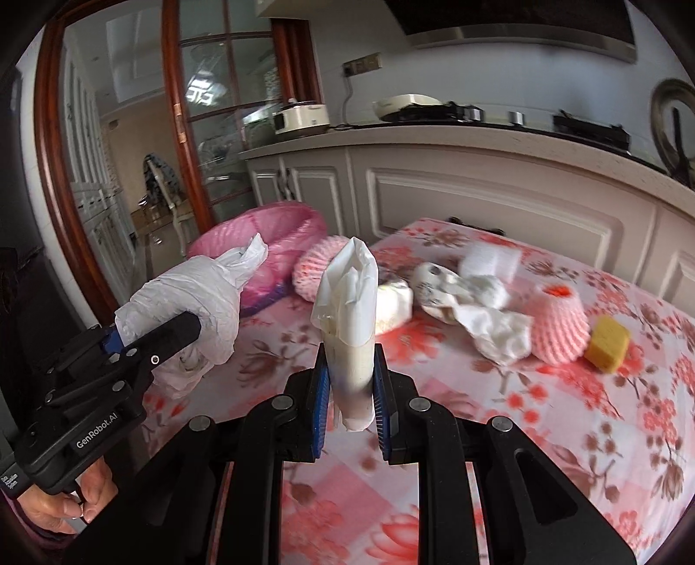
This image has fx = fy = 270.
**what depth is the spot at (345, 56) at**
Approximately 41.2in.

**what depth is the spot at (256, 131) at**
Approximately 51.8in.

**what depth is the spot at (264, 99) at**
Approximately 49.2in.

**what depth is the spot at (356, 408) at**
Approximately 4.4in.

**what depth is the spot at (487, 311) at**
Approximately 8.7in.

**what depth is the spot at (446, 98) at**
Approximately 33.8in.

